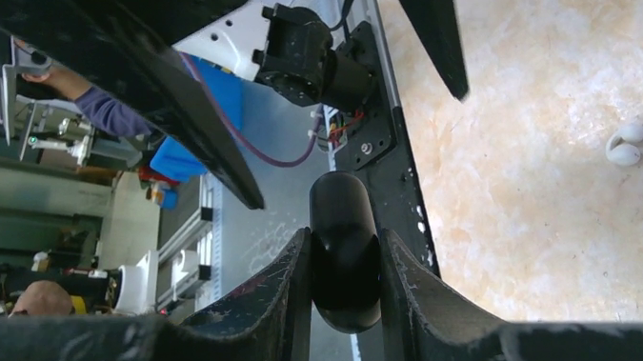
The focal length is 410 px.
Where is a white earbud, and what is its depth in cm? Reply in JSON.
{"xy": [622, 152], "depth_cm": 26.6}
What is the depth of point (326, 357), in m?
0.468
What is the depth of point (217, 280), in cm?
75.1
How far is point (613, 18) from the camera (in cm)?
30.0
